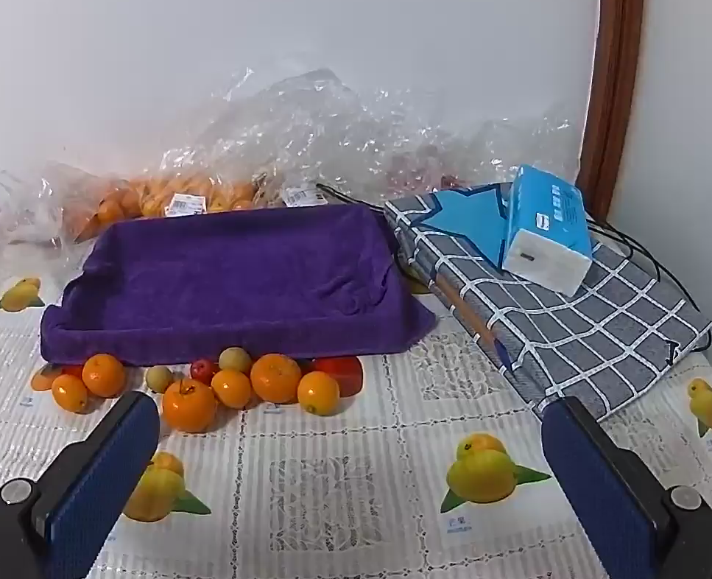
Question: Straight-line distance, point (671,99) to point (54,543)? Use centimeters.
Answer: around 74 cm

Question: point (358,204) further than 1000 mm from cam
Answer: no

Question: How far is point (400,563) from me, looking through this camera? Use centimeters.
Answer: around 25 cm

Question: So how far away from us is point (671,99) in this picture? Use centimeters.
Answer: around 49 cm

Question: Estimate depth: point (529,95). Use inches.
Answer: around 25 in

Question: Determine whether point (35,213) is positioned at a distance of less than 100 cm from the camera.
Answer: yes

